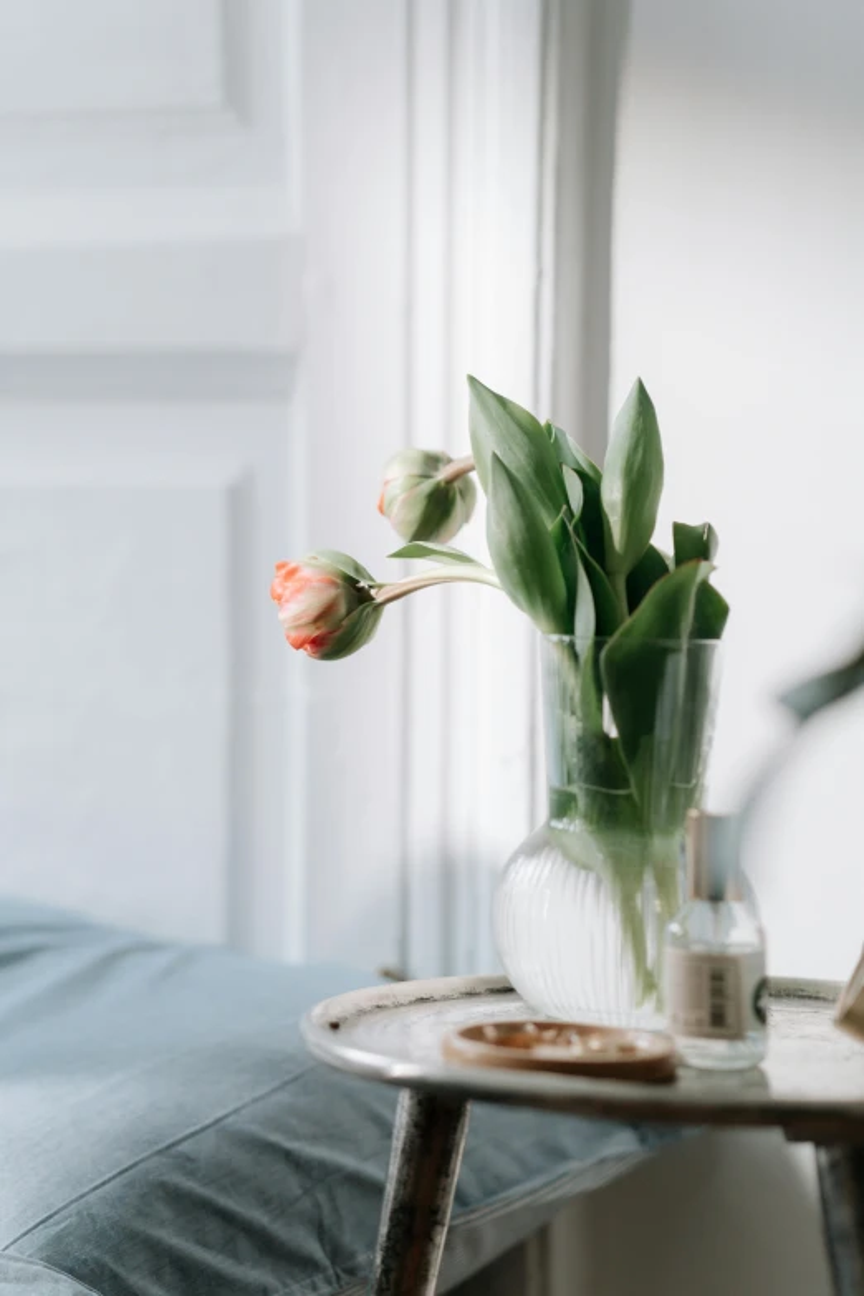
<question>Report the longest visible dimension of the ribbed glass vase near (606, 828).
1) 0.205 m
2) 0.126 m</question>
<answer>1) 0.205 m</answer>
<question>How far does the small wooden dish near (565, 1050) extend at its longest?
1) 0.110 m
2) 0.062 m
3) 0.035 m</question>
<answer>1) 0.110 m</answer>
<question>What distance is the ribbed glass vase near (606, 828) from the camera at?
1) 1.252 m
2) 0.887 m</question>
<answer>1) 1.252 m</answer>
